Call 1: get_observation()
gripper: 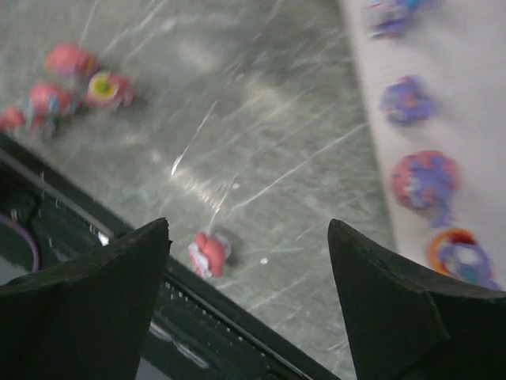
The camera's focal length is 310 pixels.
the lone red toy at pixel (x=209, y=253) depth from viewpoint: 37.2 cm
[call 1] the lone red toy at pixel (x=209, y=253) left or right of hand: Left
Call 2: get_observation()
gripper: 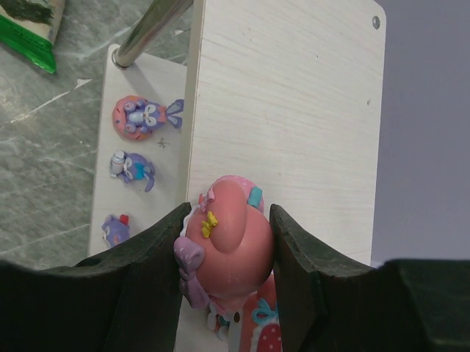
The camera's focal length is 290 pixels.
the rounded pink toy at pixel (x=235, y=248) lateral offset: Right by 0.4 cm
